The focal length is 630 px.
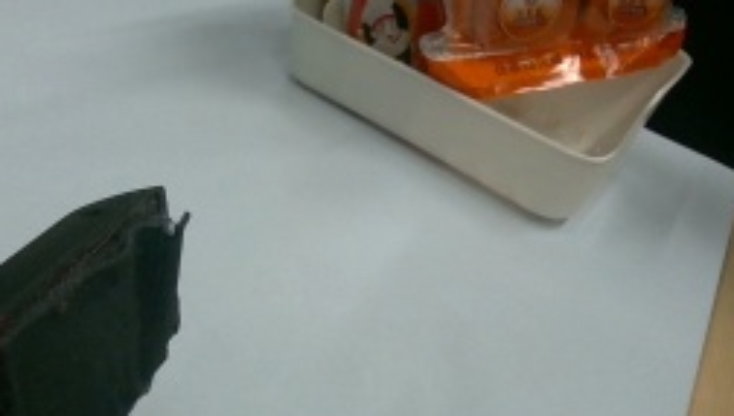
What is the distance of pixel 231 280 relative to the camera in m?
0.273

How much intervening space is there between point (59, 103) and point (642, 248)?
340 millimetres

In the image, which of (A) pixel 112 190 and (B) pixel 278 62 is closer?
(A) pixel 112 190

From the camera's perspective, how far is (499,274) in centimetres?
31.9

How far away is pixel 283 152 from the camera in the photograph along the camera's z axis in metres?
0.359

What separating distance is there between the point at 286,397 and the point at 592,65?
24.7 centimetres

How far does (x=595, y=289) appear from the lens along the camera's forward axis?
329mm

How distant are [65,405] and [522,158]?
30.7cm

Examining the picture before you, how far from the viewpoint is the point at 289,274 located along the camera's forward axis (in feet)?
0.931

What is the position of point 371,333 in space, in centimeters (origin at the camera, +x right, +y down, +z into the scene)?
(0.2, 5.3, 26.8)

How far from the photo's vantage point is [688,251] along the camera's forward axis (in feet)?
1.254

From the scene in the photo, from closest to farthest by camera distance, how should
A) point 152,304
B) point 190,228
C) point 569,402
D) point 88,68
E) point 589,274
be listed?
point 152,304 < point 569,402 < point 190,228 < point 589,274 < point 88,68

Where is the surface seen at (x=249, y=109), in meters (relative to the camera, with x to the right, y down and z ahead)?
(-0.071, -0.060, 0.387)

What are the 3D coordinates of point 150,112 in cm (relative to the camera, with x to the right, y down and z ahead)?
(-12.0, -5.4, 35.9)

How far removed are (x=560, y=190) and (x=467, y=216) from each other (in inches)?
2.12

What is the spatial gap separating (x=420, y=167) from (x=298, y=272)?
127mm

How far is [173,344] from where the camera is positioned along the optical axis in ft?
0.789

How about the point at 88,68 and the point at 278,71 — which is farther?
the point at 278,71

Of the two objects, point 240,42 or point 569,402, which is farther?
point 240,42

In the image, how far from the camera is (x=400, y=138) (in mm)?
402

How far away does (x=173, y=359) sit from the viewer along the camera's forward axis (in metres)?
0.235

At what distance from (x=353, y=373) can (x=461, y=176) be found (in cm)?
17.3

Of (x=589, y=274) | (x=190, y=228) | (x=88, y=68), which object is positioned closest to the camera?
(x=190, y=228)
